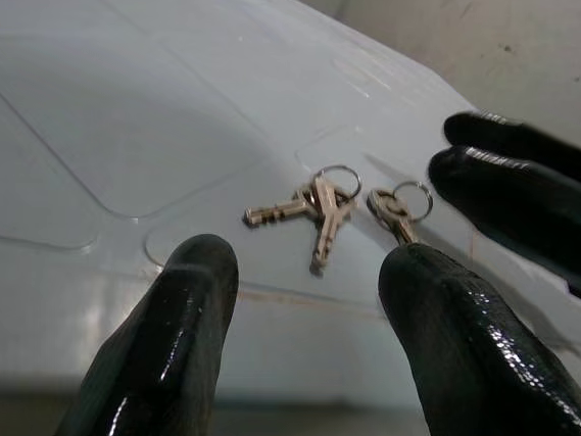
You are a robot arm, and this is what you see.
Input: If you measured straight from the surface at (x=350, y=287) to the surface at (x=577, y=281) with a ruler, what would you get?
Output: 8.2 cm.
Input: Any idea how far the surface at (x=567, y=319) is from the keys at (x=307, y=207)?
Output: 15.3 cm.
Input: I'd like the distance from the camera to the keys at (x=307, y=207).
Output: 17.7 cm.
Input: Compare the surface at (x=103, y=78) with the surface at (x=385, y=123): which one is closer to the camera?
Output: The surface at (x=103, y=78).
